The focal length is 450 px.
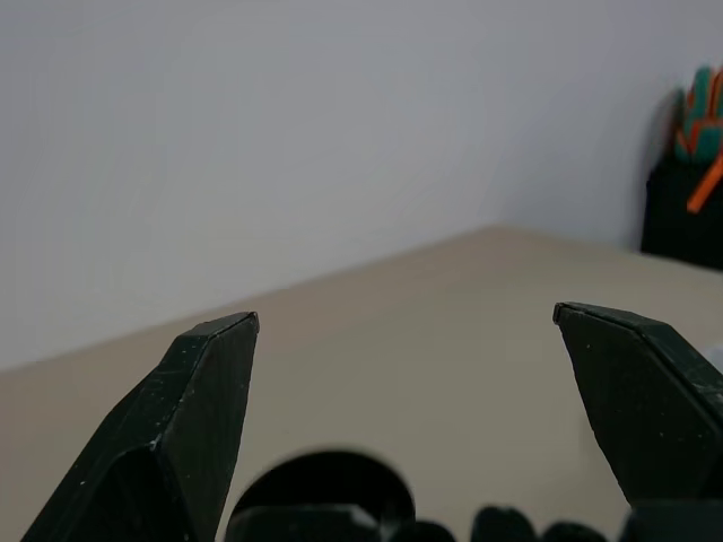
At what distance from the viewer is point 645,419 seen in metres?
0.07

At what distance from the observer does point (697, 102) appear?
109.3 cm

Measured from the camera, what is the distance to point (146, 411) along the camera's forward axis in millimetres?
63

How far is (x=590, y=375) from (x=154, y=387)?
82mm

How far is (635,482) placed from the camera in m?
0.08

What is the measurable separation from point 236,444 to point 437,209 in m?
0.85

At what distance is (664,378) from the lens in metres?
0.07

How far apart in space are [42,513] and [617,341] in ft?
0.30

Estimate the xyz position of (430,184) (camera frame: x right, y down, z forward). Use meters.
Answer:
(0.136, -0.176, 0.882)

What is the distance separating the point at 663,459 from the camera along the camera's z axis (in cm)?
6.9

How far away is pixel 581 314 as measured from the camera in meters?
0.10

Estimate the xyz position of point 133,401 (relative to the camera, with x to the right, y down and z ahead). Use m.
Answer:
(-0.033, 0.019, 0.064)

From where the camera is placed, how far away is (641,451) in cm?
7.5

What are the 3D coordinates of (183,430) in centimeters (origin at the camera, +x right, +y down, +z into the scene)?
(-2.6, 2.3, 6.4)

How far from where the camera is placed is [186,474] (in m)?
0.06
